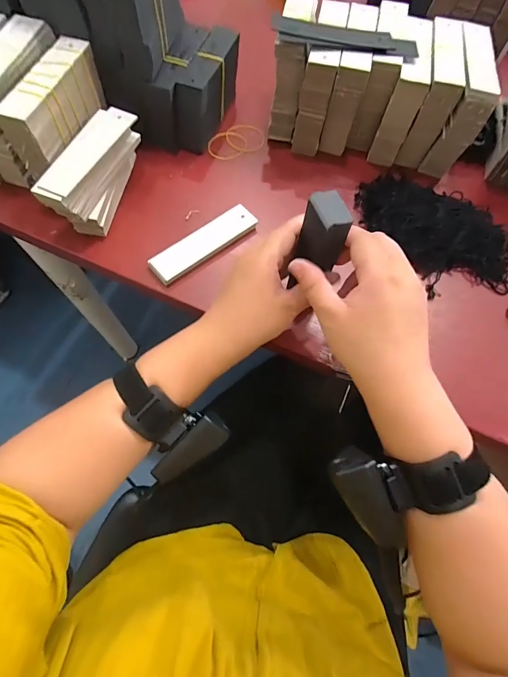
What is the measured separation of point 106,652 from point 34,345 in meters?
1.222

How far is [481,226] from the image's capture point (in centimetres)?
38.5

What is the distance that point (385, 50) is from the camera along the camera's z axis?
1.260 feet

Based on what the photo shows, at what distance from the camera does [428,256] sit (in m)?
0.387

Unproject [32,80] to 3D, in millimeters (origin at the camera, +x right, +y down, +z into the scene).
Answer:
(-214, -249, 342)

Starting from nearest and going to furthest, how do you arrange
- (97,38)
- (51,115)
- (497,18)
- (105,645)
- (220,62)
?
(105,645) < (51,115) < (97,38) < (220,62) < (497,18)

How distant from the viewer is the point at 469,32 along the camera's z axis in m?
0.420

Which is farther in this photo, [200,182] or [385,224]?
[200,182]

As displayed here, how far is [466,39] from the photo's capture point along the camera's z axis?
411 millimetres

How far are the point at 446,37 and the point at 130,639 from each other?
0.641 metres

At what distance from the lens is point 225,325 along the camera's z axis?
0.292m

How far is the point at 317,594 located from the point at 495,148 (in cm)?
58.8

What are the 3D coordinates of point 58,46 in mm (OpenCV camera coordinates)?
(-200, -298, 363)

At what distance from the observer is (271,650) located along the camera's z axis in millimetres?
259

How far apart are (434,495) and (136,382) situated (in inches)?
8.99

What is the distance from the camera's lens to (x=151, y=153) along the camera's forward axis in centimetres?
44.8

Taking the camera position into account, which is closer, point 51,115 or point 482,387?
point 51,115

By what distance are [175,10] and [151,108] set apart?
0.130 metres

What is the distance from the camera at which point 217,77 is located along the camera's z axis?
424mm

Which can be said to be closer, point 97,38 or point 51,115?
point 51,115

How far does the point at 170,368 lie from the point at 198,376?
0.024m

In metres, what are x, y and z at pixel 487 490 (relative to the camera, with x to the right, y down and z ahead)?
(0.156, 0.101, 0.236)

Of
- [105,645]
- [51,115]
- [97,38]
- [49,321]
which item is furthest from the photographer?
[49,321]
